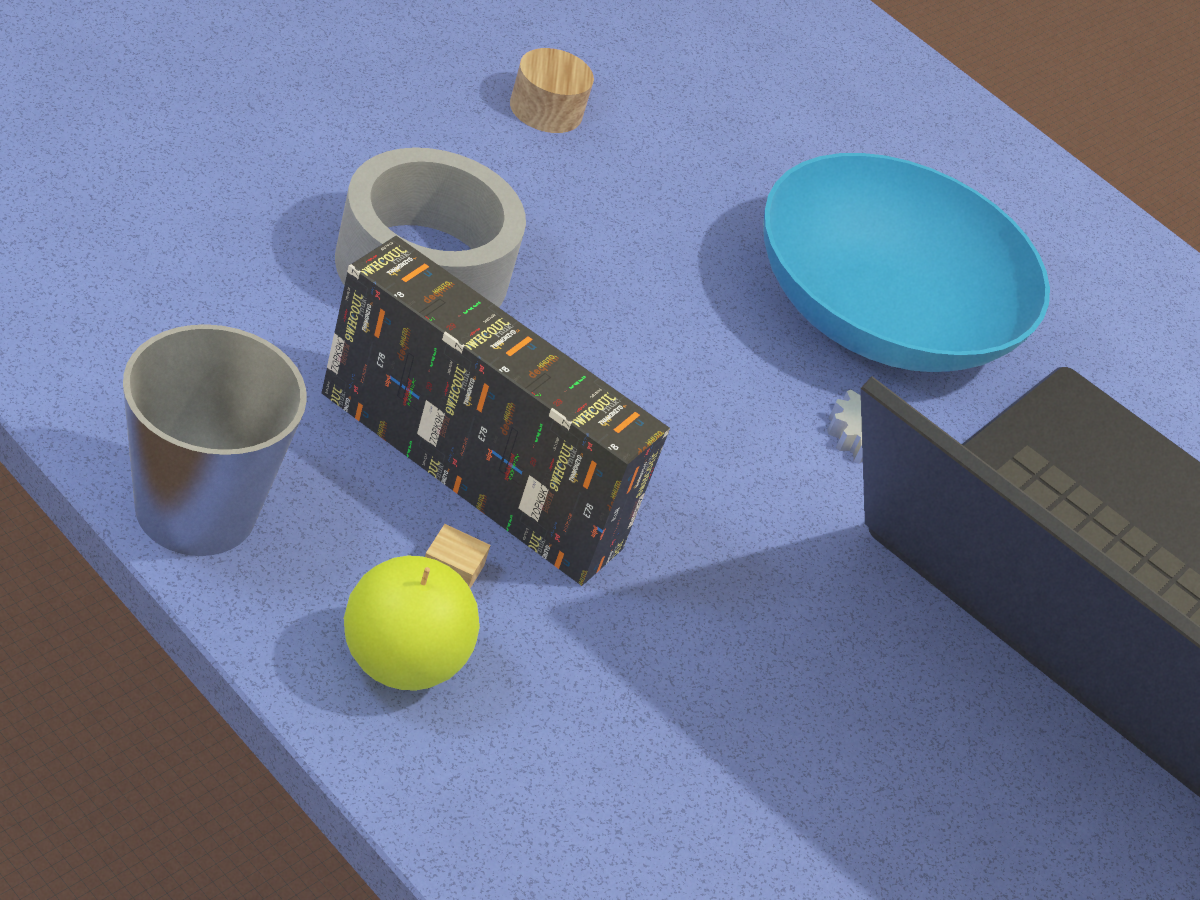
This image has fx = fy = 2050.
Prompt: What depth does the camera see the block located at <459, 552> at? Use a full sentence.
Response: Relative to the camera, the block located at <459, 552> sits at a depth of 101.3 centimetres.

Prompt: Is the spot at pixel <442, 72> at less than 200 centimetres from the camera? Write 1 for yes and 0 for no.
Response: 1

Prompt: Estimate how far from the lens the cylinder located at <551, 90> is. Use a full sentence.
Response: From the viewpoint of this photo, the cylinder located at <551, 90> is 127.4 centimetres away.

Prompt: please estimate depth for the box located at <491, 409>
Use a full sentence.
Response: In this image, the depth of the box located at <491, 409> is roughly 101.2 centimetres.

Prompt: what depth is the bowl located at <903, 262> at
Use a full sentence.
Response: From the lens, the bowl located at <903, 262> is about 128.5 centimetres away.

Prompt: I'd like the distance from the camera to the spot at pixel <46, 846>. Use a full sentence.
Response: The scene depth at the spot at pixel <46, 846> is 159.4 centimetres.

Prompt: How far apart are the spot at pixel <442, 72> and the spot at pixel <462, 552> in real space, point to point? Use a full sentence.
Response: Going straight from the spot at pixel <442, 72> to the spot at pixel <462, 552> covers 41.9 centimetres.

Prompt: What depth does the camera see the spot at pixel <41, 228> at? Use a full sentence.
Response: From the lens, the spot at pixel <41, 228> is about 112.1 centimetres away.

